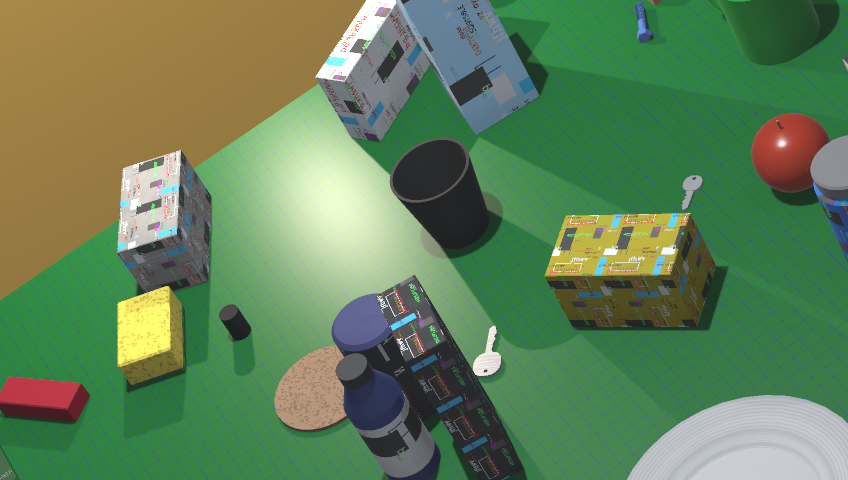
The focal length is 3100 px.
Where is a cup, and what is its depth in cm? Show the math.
Position in the image: (442, 191)
Edge pixels: (420, 143), (455, 248)
Apparent span = √((455 - 420)² + (248 - 143)²) = 111 px
True span ≈ 10.5 cm
Depth = focal length · true span / apparent span = 3100 · 10.5 / 111 = 293.2 cm
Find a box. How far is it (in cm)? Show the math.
Position in the image: (631, 270)
Edge pixels: (546, 270), (714, 270)
Apparent span = 714 - 546 = 168 px
True span ≈ 15.4 cm
Depth = focal length · true span / apparent span = 3100 · 15.4 / 168 = 284.2 cm
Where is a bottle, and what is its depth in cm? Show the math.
Position in the image: (387, 421)
Edge pixels: (360, 435), (409, 403)
Apparent span = √((409 - 360)² + (435 - 403)²) = 59 px
True span ≈ 5.2 cm
Depth = focal length · true span / apparent span = 3100 · 5.2 / 59 = 273.2 cm
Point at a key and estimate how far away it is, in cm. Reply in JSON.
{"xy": [488, 359], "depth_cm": 284.6}
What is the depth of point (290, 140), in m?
3.163
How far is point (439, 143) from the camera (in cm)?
295.0
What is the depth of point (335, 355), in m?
2.927
